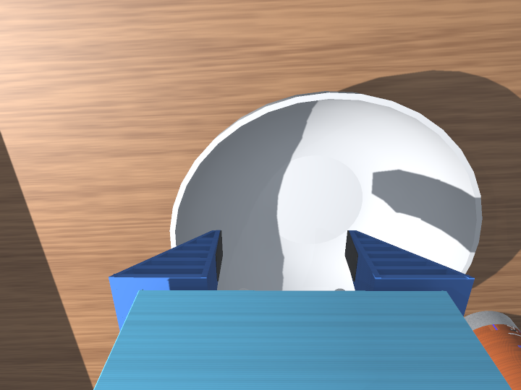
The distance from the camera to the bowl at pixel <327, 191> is 27 cm.
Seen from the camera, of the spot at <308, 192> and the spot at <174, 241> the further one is the spot at <308, 192>.
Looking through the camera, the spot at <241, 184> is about 26 cm away.
